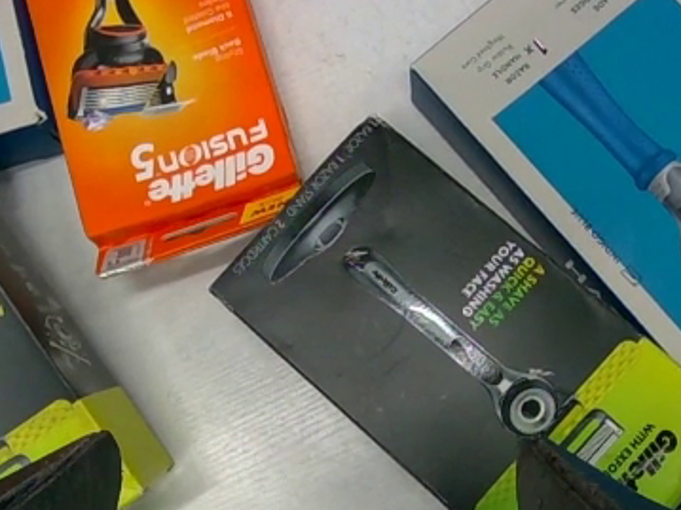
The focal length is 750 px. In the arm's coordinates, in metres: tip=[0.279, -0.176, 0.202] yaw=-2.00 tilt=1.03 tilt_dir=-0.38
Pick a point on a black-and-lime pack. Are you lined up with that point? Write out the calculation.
Black-and-lime pack: pixel (422, 315)
Going straight down, the gripper lands at: (373, 462)
Gap right in the image ≈ 0.022 m
Gap up in the image ≈ 0.055 m
Image right, in the arm's axes = (cos(yaw), sin(yaw)) = (cos(-2.00), sin(-2.00)) = (-0.416, -0.909)
Image up, in the arm's axes = (-sin(yaw), cos(yaw)) = (0.909, -0.416)
Move = gap right * image right + gap up * image up = 0.022 * (-0.416, -0.909) + 0.055 * (0.909, -0.416) = (0.041, -0.043) m
New position = tip + move = (0.279, -0.176) + (0.041, -0.043) = (0.320, -0.219) m
Distance to move = sqrt(0.041^2 + (-0.043)^2) = 0.059 m
Lined up (within 0.02 m)? 0.059 >= 0.02, so no
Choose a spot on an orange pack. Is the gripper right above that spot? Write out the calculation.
Orange pack: pixel (156, 69)
Going straight down, the gripper lands at: (373, 462)
Gap right in the image ≈ -0.097 m
Gap up in the image ≈ 0.177 m
Image right, in the arm's axes = (cos(yaw), sin(yaw)) = (cos(-2.00), sin(-2.00)) = (-0.416, -0.909)
Image up, in the arm's axes = (-sin(yaw), cos(yaw)) = (0.909, -0.416)
Move = gap right * image right + gap up * image up = -0.097 * (-0.416, -0.909) + 0.177 * (0.909, -0.416) = (0.201, 0.015) m
New position = tip + move = (0.279, -0.176) + (0.201, 0.015) = (0.480, -0.161) m
Distance to move = sqrt(0.201^2 + 0.015^2) = 0.202 m
Lined up (within 0.02 m)? 0.202 >= 0.02, so no
